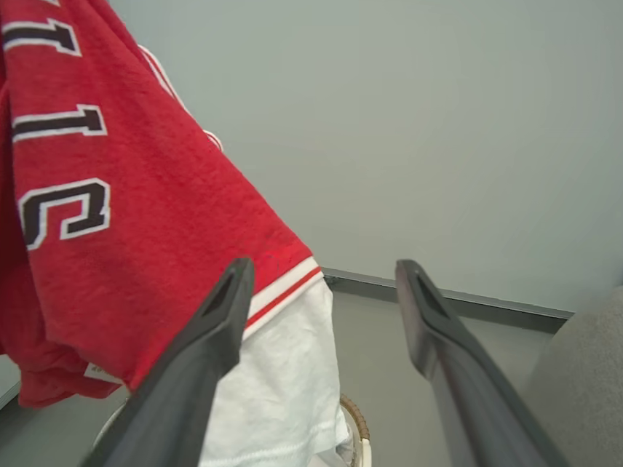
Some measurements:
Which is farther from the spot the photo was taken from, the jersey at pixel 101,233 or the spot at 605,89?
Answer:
The spot at 605,89.
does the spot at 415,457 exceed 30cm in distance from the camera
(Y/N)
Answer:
Y.
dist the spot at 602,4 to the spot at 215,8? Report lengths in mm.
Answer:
541mm.
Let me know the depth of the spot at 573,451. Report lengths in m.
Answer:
0.293m.
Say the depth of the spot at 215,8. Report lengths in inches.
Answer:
22.5in.
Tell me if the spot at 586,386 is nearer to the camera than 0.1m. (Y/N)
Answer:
N.
